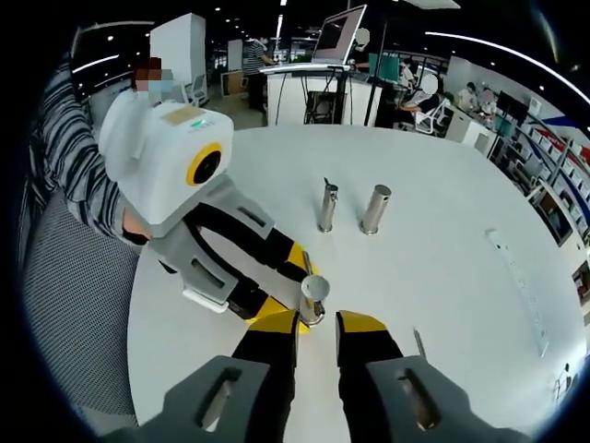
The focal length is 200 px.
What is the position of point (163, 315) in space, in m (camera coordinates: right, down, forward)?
(-0.154, 0.096, 0.150)

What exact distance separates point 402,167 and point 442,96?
7.566ft

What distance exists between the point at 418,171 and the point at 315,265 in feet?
1.07

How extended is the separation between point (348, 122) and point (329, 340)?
81.81 inches

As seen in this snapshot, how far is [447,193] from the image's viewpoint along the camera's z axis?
0.32 metres

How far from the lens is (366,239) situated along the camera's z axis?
9.27 inches

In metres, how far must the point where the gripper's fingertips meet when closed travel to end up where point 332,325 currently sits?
0.05

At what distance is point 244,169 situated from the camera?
325 mm

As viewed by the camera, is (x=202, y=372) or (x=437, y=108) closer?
(x=202, y=372)

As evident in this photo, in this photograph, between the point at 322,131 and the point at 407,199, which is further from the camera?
the point at 322,131

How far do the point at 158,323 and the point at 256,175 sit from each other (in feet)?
0.87

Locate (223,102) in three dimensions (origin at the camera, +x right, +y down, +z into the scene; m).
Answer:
(-1.817, -2.675, 3.342)

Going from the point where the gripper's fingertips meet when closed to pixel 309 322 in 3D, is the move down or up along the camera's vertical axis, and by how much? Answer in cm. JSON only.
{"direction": "down", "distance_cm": 2.4}

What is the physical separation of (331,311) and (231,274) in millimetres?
103

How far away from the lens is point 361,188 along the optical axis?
30.4 centimetres

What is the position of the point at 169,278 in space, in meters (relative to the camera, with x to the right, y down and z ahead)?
(-0.161, 0.061, 0.180)

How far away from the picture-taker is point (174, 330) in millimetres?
142

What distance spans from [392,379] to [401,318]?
15.1 centimetres

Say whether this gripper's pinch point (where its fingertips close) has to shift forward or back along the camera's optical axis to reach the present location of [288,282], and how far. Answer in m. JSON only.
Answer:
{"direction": "forward", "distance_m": 0.067}

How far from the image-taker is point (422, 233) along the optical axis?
0.25 metres

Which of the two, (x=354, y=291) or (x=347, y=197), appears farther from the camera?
(x=347, y=197)

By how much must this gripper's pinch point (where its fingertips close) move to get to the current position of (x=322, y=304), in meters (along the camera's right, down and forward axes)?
(0.006, -0.008, 0.002)

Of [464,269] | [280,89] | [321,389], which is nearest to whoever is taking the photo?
[321,389]

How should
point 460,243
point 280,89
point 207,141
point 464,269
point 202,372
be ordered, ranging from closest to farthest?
point 202,372
point 207,141
point 464,269
point 460,243
point 280,89

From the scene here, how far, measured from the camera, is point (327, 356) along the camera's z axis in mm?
144

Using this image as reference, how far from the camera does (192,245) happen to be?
11.2 cm

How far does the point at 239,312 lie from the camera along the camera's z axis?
0.387 feet
